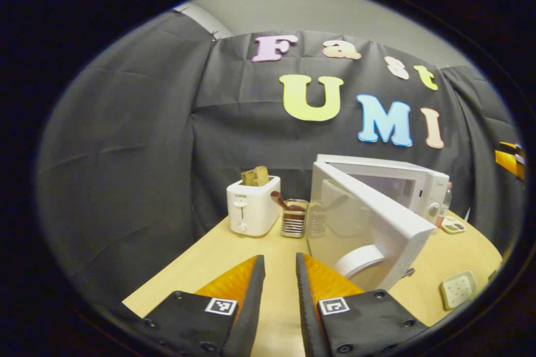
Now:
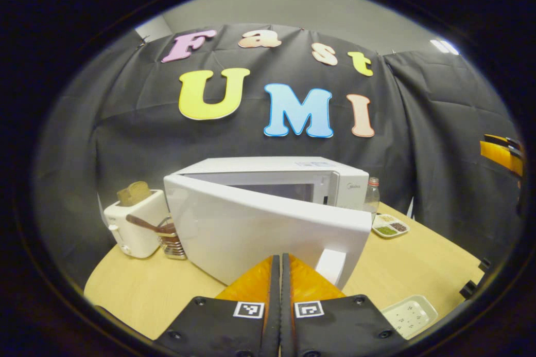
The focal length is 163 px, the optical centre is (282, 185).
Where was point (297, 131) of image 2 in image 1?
[385, 139]
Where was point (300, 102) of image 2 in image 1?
[386, 113]
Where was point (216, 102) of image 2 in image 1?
[318, 105]
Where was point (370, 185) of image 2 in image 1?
[447, 187]
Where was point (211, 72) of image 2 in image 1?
[309, 77]
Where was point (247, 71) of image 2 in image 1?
[341, 80]
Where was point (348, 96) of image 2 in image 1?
[422, 110]
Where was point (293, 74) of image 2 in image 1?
[377, 86]
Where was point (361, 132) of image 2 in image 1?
[433, 143]
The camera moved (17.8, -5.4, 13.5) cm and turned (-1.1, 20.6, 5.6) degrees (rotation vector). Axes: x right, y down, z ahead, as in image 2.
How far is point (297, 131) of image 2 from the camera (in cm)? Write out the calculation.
Match in image 1: (385, 139)
Lens distortion: too large to triangulate
Depth by eye ≈ 78.5 cm
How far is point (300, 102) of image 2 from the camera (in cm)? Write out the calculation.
Match in image 1: (386, 113)
Lens distortion: too large to triangulate
Depth by eye ≈ 74.9 cm
